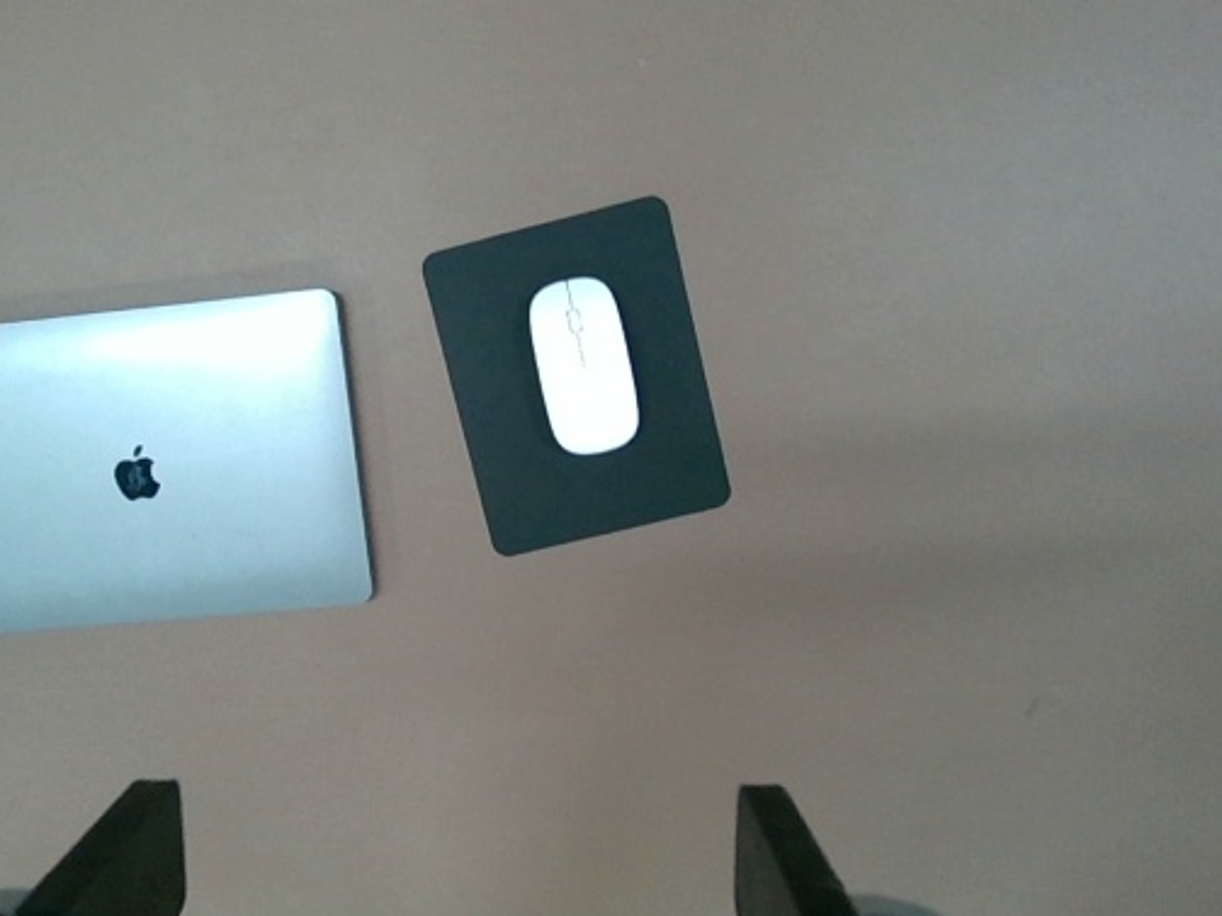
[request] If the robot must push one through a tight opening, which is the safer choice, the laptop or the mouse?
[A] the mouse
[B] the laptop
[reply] [A]
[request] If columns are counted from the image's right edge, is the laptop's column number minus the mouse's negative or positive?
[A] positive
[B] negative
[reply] [A]
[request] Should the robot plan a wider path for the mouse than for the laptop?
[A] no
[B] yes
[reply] [A]
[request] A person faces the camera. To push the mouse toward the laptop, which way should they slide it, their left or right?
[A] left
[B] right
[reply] [B]
